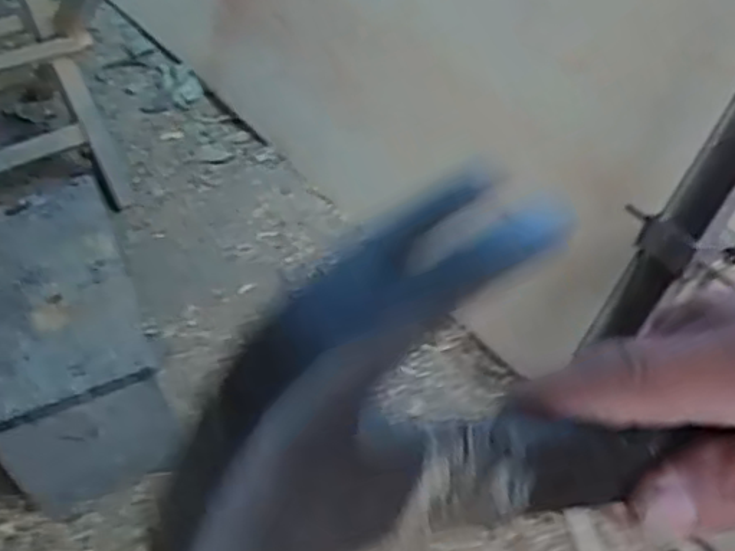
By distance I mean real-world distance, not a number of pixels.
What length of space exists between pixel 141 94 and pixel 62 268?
82.5cm

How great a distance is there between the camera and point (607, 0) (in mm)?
1035

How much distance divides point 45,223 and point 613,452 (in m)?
1.005

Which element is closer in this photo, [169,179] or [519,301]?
[519,301]

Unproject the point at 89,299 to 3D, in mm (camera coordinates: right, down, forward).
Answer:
(-319, 28, 975)

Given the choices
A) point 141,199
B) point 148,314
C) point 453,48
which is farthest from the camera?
point 141,199

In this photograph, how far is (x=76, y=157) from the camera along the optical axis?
1.486 metres

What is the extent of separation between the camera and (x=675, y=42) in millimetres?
1059

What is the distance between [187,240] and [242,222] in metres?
0.089

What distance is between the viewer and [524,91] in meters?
1.095

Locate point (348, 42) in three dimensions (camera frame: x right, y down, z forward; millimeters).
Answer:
(-24, -301, 1111)

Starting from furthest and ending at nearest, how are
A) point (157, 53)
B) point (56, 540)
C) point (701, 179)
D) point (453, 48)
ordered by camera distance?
1. point (157, 53)
2. point (453, 48)
3. point (56, 540)
4. point (701, 179)

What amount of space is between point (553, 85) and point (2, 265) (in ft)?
2.355

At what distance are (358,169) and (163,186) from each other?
380 mm

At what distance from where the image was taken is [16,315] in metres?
0.953

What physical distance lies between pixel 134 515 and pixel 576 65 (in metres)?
0.760

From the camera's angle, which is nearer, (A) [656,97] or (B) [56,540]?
(B) [56,540]

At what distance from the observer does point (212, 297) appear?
1.220m

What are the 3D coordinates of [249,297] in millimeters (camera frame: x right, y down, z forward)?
(-166, 30, 1192)

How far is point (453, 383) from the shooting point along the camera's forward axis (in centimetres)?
109.0

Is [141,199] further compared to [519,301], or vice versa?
[141,199]

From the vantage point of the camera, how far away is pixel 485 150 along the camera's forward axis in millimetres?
1119

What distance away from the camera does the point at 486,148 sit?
1118 mm
